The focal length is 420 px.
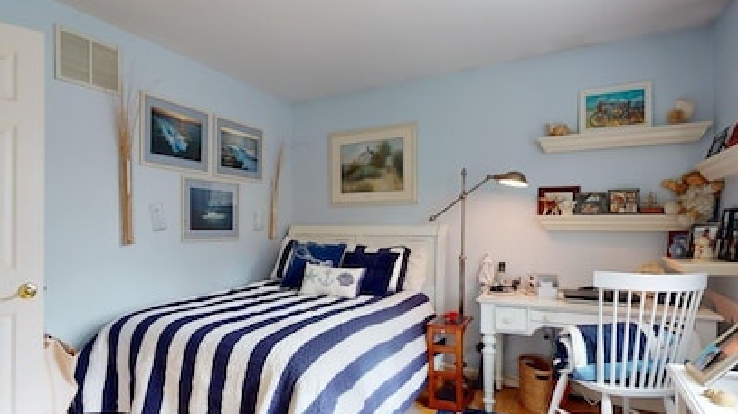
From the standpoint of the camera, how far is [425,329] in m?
2.93

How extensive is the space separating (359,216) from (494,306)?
1486 mm

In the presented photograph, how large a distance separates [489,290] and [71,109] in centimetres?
289

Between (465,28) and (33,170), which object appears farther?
(465,28)

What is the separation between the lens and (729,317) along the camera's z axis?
2.43 meters

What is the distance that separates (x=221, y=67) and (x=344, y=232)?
1.68 meters

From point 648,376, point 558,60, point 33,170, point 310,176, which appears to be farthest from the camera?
point 310,176

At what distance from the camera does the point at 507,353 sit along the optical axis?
3.30 m

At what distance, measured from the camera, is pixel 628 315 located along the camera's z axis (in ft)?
6.94

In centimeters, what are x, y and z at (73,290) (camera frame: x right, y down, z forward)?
(-166, 47, 213)

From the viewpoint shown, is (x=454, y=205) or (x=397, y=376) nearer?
(x=397, y=376)

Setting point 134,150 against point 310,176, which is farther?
point 310,176

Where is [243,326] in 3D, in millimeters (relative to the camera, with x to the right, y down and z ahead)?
(-628, 586, 1973)

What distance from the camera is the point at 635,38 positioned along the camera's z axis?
309cm

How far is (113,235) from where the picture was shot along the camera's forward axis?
7.84ft

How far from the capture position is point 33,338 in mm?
1617

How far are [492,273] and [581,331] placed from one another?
3.11 feet

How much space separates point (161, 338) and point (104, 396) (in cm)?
51

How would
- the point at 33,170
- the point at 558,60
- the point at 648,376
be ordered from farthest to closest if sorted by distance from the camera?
the point at 558,60 → the point at 648,376 → the point at 33,170

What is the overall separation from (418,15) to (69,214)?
230 centimetres

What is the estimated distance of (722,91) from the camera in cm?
273

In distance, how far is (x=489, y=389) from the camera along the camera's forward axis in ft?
9.14

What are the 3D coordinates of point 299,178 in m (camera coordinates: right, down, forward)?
(-0.72, -0.27, 4.09)
